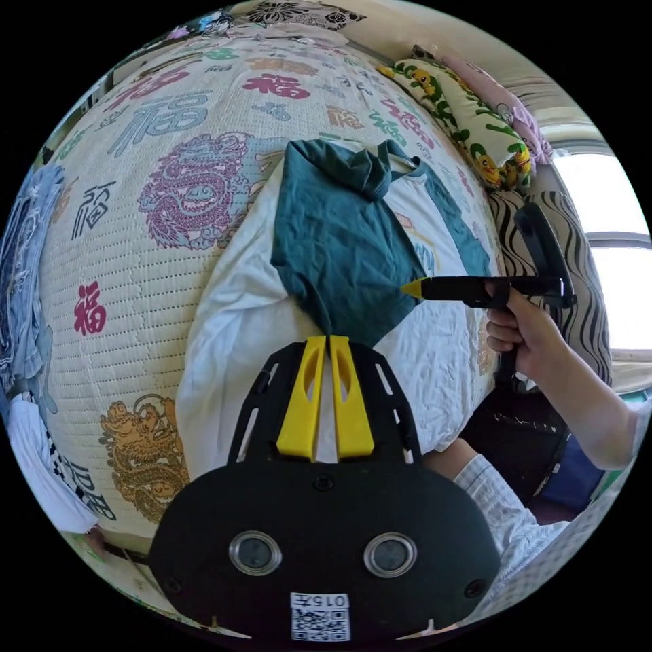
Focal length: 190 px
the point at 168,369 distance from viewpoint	0.118 metres.
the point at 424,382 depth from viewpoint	0.255 metres.
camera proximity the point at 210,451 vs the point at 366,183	The point at 210,451.
